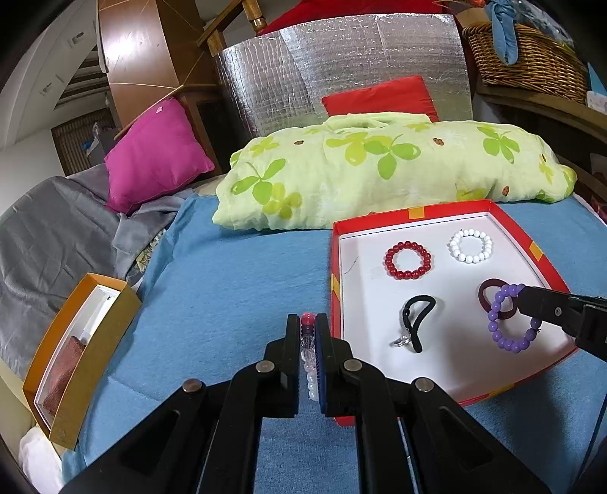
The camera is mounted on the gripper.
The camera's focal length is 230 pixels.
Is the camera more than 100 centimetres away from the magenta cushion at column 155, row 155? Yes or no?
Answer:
no
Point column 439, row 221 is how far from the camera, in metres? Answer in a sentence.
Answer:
Point column 439, row 221 is at a depth of 0.303 metres.
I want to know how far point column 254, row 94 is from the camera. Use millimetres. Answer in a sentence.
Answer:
From the lens, point column 254, row 94 is about 764 millimetres away.
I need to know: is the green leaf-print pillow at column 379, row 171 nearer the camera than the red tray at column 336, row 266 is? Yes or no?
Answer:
no
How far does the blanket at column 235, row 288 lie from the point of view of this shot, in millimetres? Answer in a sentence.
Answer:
The camera is separated from the blanket at column 235, row 288 by 330 millimetres.
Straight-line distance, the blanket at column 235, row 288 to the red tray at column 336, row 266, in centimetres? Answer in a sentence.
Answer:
As the crow flies, the blanket at column 235, row 288 to the red tray at column 336, row 266 is 15.3 centimetres.
